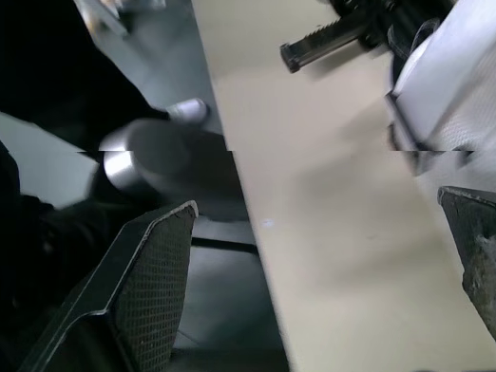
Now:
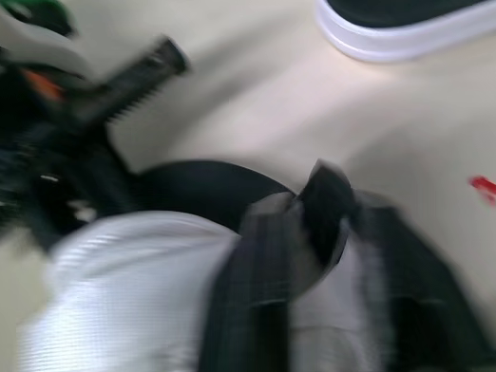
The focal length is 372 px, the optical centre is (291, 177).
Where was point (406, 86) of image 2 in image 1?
out of view
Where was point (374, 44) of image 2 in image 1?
out of view
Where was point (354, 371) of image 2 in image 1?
out of view
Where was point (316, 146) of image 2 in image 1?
out of view
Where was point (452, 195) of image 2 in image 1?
out of view
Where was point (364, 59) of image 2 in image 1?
out of view
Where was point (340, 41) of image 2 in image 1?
out of view
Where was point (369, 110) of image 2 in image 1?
out of view
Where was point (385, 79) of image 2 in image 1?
out of view
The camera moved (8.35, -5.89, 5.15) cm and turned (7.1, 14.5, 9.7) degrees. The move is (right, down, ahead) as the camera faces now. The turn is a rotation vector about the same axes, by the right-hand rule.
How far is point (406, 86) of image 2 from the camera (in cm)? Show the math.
Match in image 1: out of view, so can't triangulate
Depth ≈ 17.6 cm
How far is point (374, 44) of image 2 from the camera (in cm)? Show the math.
Match in image 1: out of view, so can't triangulate
Depth ≈ 17.7 cm
